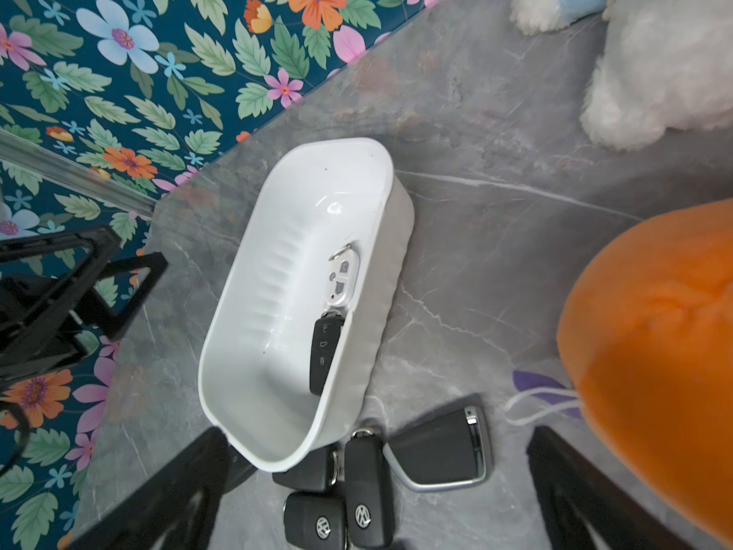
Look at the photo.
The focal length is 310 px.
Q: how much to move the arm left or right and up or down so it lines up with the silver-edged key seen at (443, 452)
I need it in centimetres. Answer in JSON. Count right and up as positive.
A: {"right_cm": 4.9, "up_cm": -10.2}
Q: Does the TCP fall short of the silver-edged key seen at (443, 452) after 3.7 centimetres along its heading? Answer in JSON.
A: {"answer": true}
